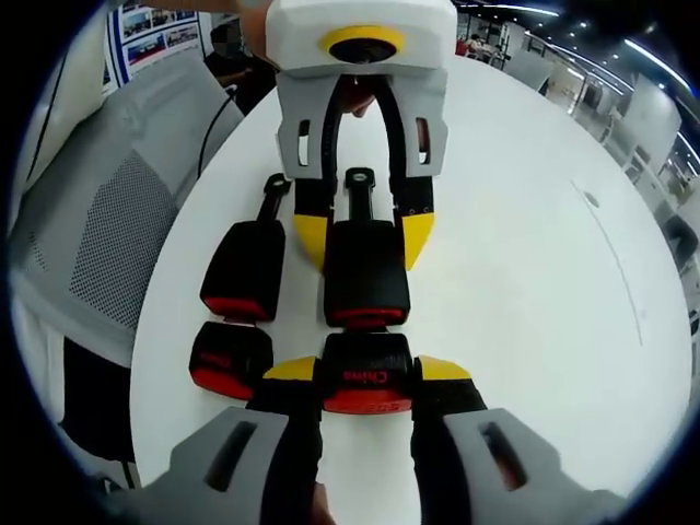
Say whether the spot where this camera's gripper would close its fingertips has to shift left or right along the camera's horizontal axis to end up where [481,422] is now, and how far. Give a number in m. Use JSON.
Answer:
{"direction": "right", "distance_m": 0.037}

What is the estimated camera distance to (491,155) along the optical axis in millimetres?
254

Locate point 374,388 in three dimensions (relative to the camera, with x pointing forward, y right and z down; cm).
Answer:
(10.5, 0.9, 6.4)

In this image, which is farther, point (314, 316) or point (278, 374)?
point (314, 316)

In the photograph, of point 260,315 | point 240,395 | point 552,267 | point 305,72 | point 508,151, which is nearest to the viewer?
point 305,72

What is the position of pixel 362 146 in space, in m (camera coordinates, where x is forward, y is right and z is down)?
(0.259, 0.007, -0.143)

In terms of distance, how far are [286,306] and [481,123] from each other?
1.338ft

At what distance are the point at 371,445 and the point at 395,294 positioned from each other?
3.83 inches

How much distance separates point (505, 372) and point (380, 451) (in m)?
0.105

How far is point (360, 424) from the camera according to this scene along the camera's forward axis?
0.117m

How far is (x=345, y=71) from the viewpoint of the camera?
0.275ft

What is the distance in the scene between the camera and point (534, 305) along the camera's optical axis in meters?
0.155

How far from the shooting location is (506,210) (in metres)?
0.202

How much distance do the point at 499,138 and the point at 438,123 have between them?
0.283m

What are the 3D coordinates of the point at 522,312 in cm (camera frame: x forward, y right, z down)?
(15.4, 13.7, 4.1)

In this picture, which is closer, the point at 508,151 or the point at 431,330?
the point at 431,330

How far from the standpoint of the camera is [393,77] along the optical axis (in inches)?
3.47

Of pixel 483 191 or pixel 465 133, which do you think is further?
pixel 465 133

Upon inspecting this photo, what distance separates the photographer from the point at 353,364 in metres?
0.113

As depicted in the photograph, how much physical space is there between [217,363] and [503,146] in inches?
16.53

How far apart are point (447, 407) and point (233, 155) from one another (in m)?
0.355

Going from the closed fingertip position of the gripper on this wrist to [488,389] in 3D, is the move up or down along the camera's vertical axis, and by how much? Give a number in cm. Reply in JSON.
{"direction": "down", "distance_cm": 2.8}

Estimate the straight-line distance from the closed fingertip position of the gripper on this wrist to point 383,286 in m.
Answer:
0.050

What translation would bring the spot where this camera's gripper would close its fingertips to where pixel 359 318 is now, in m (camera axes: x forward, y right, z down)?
(0.005, -0.002, -0.030)

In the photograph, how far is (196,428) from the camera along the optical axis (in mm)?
103

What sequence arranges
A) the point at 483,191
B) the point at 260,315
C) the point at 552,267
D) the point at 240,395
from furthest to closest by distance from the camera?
the point at 483,191 → the point at 552,267 → the point at 260,315 → the point at 240,395

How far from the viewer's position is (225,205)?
0.217 meters
